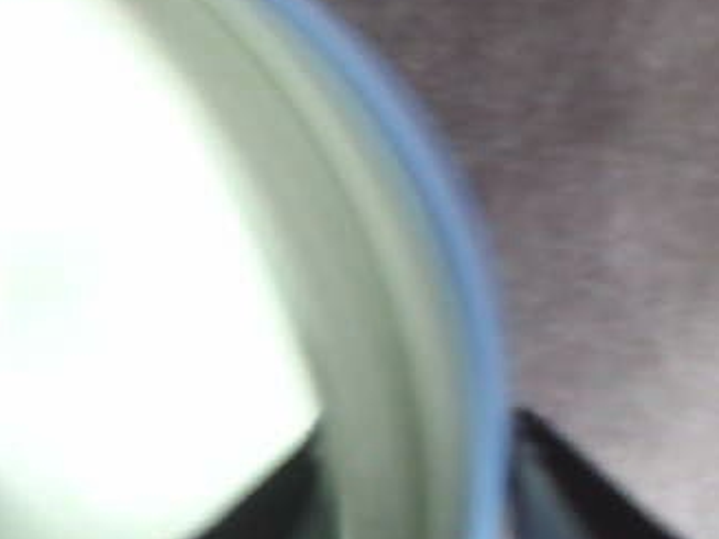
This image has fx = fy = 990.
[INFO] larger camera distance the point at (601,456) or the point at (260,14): point at (601,456)
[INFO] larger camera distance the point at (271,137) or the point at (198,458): point at (198,458)
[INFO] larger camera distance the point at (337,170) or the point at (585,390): point at (585,390)
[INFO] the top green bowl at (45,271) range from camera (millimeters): 171
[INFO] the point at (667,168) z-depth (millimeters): 154
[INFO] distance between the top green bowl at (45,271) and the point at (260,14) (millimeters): 75
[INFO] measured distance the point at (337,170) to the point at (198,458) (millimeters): 81
